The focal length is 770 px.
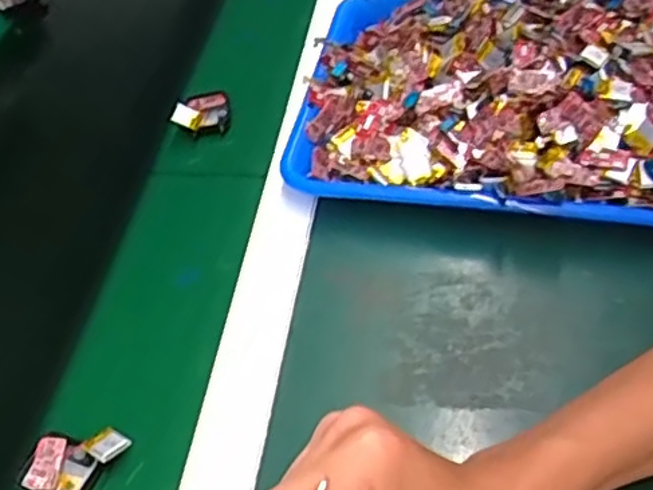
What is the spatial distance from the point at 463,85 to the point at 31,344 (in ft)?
2.535

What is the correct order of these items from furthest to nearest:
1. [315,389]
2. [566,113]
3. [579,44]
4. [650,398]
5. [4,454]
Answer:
[4,454] > [579,44] > [566,113] > [315,389] > [650,398]

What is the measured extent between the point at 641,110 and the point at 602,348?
0.158 metres

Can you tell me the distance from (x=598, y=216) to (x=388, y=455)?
25.9cm

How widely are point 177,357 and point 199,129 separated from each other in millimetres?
205

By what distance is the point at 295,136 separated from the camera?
561 mm

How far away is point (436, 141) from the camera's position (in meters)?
0.534

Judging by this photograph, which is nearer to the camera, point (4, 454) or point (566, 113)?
point (566, 113)

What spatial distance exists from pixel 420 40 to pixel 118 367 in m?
0.323

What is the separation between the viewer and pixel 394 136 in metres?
0.539

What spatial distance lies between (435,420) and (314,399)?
0.071 metres

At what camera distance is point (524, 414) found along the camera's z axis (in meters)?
0.432

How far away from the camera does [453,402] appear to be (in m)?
0.442

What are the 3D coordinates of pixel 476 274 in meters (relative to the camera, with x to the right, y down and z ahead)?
(0.099, 0.019, 0.501)

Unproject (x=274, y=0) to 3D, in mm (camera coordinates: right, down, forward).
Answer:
(-61, -285, 907)

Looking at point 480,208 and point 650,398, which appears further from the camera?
point 480,208

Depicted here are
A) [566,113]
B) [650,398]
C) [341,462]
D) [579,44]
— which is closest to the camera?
[341,462]

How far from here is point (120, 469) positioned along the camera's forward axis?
1.455 feet

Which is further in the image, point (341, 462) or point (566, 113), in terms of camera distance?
point (566, 113)

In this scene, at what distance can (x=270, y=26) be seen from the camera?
3.087 feet

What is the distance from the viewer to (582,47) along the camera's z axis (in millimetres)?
561

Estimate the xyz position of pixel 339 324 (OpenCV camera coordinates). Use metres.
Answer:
(0.009, 0.049, 0.477)

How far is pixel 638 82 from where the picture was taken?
50.3cm
